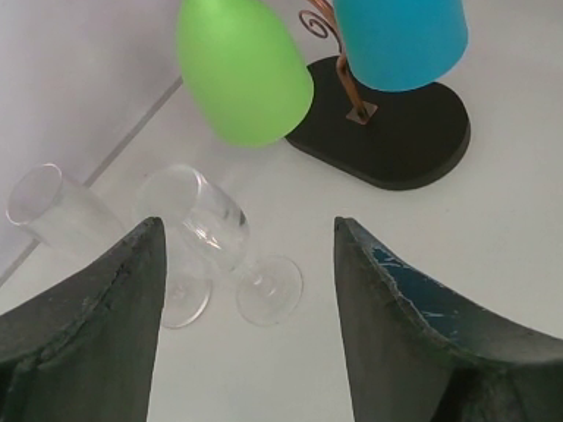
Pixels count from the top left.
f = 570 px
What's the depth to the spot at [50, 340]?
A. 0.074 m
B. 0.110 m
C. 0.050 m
A
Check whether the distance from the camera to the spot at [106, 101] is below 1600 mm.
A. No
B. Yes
B
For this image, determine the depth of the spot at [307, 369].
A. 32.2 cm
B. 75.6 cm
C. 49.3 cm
C
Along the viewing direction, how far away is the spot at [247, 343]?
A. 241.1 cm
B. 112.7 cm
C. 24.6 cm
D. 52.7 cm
D
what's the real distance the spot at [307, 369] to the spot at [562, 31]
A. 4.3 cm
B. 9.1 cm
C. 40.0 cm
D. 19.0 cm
C
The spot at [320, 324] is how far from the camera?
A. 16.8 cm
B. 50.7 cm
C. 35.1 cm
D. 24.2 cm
B
